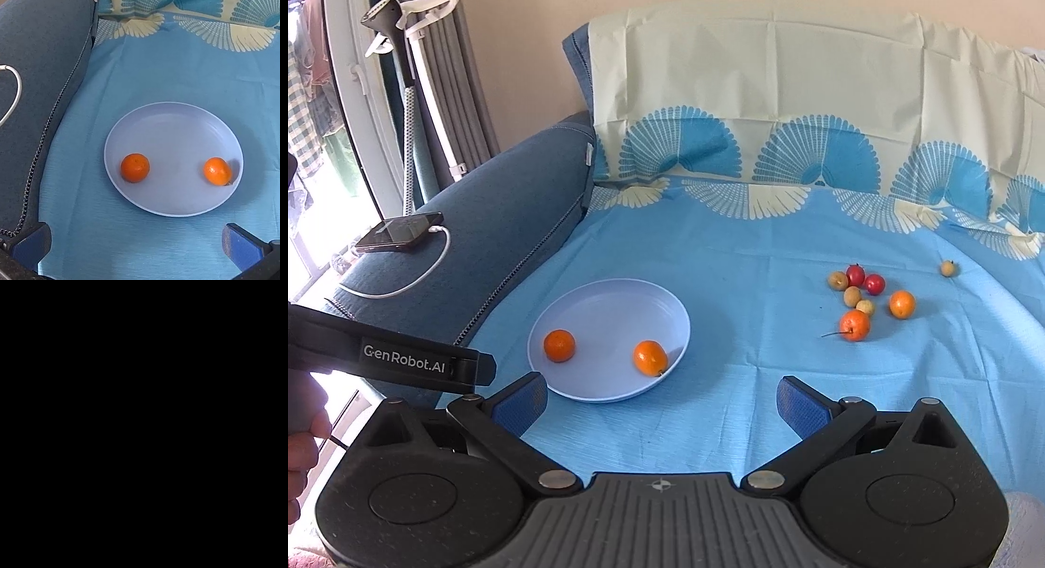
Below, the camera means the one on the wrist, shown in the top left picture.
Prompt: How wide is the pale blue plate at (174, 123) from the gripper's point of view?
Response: 7.9 inches

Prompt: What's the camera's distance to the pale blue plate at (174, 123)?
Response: 16.4 inches

